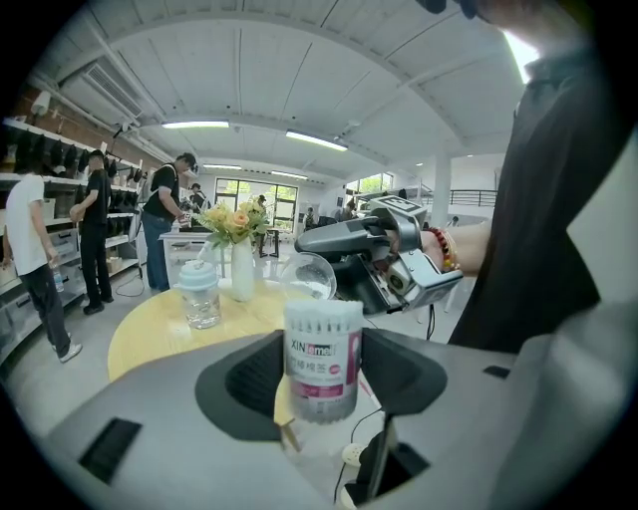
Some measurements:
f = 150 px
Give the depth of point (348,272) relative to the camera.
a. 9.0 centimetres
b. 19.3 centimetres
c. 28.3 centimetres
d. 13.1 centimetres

b

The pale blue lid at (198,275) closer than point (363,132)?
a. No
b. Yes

b

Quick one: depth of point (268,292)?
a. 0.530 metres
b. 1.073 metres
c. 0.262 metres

a

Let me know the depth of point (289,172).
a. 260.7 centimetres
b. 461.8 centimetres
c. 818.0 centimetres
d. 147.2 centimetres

b

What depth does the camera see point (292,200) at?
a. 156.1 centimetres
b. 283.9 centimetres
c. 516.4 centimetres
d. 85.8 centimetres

c

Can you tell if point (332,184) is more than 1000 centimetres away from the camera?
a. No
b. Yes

a

